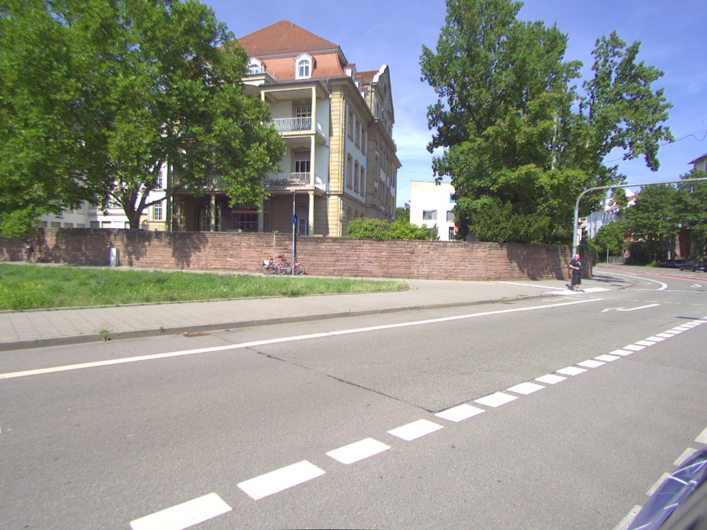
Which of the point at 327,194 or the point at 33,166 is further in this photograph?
the point at 327,194

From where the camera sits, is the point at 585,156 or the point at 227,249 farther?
the point at 585,156

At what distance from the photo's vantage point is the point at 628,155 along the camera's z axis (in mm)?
27735

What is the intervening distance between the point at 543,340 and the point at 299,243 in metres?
18.1

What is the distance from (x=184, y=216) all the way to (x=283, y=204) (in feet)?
33.2

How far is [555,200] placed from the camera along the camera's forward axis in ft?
89.3

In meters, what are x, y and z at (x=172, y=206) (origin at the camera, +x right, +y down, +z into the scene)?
(-17.26, -5.41, 40.83)

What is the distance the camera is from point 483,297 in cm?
1673

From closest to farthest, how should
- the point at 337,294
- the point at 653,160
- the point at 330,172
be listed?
the point at 337,294, the point at 653,160, the point at 330,172

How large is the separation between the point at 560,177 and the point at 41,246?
34.1m

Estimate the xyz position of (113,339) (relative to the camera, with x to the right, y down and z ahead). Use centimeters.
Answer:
(-423, 127, 754)

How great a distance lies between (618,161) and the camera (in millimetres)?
27647

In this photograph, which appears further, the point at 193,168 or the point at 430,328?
the point at 193,168

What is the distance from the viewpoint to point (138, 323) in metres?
8.54

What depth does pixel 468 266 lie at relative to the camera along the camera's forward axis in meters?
26.9

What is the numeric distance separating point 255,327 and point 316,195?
29210mm

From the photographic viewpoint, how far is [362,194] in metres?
46.1

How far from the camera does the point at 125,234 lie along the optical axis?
27.1m

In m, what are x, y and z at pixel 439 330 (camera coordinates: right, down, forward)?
(1.80, 1.32, 9.40)

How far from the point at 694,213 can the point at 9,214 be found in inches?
3362

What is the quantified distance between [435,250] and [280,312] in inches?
669

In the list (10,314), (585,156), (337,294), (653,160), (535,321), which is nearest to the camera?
(10,314)

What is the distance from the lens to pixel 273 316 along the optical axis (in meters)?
10.1
